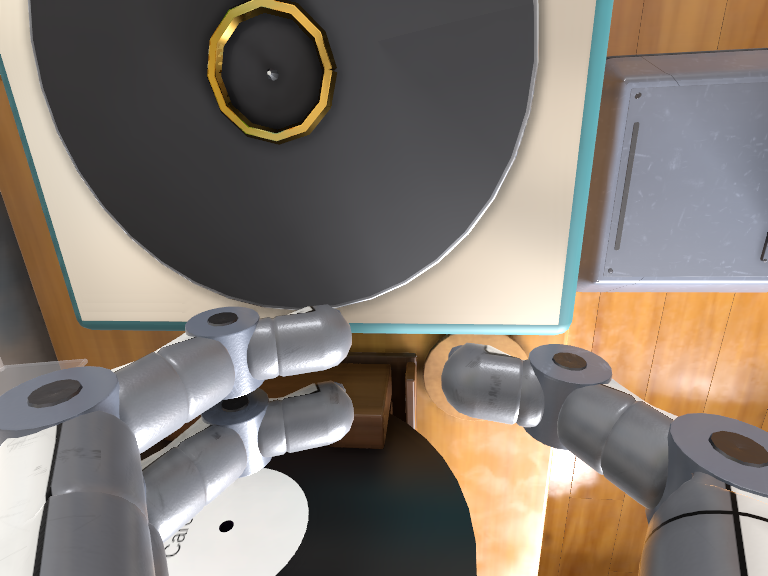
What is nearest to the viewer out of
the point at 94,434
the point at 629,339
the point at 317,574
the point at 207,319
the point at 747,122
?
the point at 94,434

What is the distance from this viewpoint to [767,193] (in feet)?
2.629

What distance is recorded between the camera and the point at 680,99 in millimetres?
762

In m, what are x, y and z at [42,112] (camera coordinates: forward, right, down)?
(0.259, -0.209, -0.108)

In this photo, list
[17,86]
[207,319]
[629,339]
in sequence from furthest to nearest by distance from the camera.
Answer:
1. [629,339]
2. [17,86]
3. [207,319]

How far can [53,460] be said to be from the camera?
0.055 meters

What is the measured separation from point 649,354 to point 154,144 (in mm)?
1345

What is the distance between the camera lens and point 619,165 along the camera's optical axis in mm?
810

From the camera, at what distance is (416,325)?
0.285 meters

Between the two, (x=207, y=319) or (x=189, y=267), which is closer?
(x=207, y=319)

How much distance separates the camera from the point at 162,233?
0.876 feet

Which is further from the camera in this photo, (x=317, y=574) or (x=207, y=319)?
(x=317, y=574)

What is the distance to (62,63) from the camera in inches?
9.35

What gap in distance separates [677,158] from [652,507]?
0.921 m

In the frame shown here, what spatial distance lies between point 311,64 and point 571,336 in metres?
1.176

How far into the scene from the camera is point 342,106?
23.1cm

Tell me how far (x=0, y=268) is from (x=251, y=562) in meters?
0.363

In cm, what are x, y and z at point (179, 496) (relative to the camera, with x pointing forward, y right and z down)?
(8.5, -4.1, 4.2)

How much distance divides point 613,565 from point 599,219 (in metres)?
1.348

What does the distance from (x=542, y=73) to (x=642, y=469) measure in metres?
0.213

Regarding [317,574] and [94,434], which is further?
[317,574]

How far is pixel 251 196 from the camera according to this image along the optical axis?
0.831 ft

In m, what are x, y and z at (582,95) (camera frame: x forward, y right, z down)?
(0.228, 0.107, -0.104)
